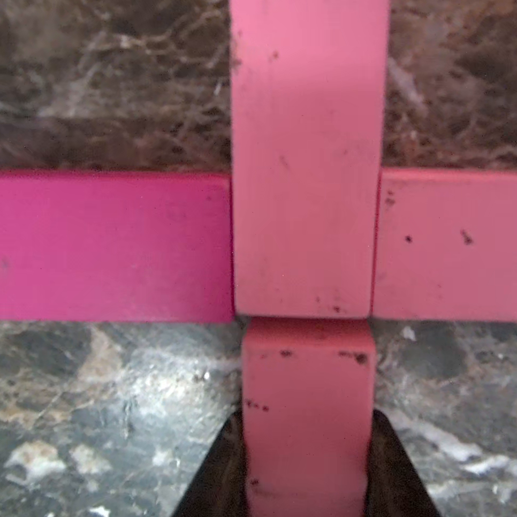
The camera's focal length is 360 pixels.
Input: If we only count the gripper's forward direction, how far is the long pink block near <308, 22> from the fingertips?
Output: 1.0 centimeters
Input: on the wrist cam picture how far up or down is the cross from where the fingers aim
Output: Up 5.2 centimeters
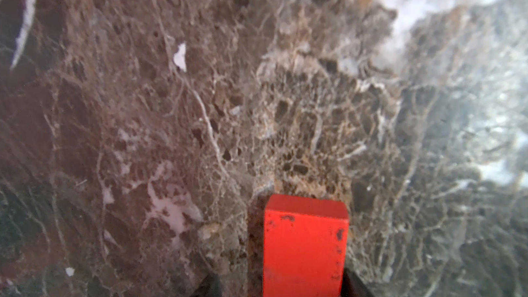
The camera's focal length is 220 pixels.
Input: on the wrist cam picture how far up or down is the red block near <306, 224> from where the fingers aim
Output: Up 3.6 centimeters
